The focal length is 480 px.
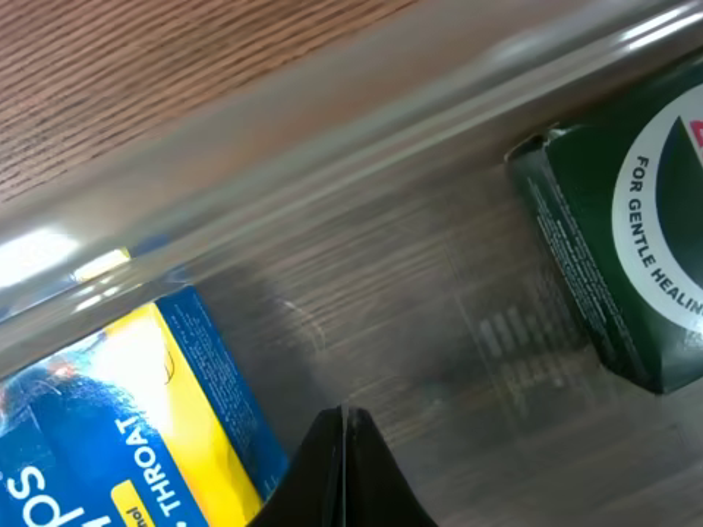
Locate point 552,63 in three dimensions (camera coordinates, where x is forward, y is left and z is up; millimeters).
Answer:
(124, -53, 52)

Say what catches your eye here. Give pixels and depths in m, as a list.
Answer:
- green box (686, 205): 0.098 m
- blue box (85, 425): 0.097 m

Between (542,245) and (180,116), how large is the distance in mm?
101

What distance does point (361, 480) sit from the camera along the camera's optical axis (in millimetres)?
65

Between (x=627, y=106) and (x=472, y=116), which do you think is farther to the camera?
(x=472, y=116)

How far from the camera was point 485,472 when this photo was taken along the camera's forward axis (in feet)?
0.438

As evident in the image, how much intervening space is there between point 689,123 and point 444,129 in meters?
0.053

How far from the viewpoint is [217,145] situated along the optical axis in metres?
0.123

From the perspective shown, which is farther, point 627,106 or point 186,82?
point 186,82

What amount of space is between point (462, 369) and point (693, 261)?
60 mm

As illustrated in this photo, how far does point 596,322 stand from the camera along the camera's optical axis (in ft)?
0.382

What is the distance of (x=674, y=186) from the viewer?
0.321ft

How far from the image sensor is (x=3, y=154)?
0.122 meters

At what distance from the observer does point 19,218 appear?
0.406ft

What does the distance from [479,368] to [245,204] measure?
0.077m

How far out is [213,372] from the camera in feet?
0.348

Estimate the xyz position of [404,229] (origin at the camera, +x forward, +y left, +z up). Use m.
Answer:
(0.127, -0.014, 0.009)
